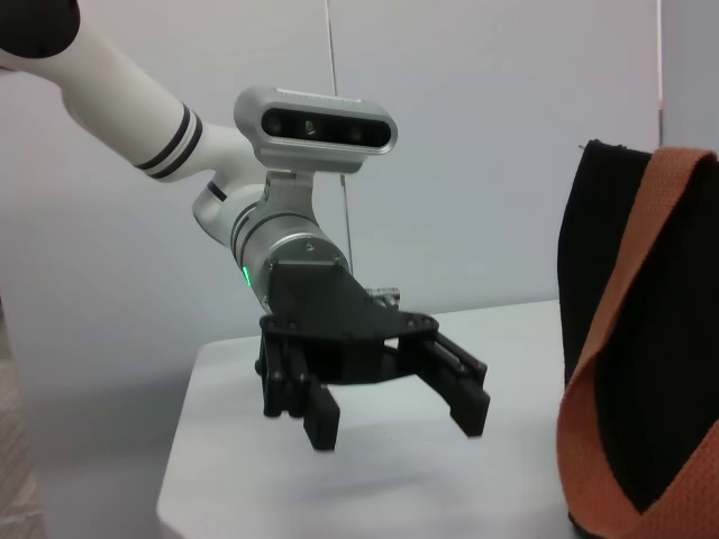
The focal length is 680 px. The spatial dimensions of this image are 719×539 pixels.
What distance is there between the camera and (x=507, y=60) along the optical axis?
814 millimetres

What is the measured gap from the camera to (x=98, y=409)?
2.644 ft

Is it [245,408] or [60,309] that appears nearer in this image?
[245,408]

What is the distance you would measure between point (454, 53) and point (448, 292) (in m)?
0.287

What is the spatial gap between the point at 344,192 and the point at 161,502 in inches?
17.93

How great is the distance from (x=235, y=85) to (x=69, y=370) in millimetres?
379

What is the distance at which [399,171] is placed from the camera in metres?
0.815

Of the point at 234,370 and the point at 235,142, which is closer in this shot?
the point at 235,142

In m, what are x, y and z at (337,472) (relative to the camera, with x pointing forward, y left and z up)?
(0.454, 0.020, -0.134)

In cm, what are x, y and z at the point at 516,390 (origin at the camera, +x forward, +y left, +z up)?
(57.4, -12.5, -10.0)

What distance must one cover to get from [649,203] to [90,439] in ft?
2.404

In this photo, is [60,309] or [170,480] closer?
[170,480]

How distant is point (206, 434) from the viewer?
532 mm

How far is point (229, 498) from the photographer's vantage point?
1.416 ft

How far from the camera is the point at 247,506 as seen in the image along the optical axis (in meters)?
0.419

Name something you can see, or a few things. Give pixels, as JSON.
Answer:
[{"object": "bag", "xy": [612, 337]}]

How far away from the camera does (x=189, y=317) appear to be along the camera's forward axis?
0.805 m

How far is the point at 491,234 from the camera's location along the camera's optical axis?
847mm
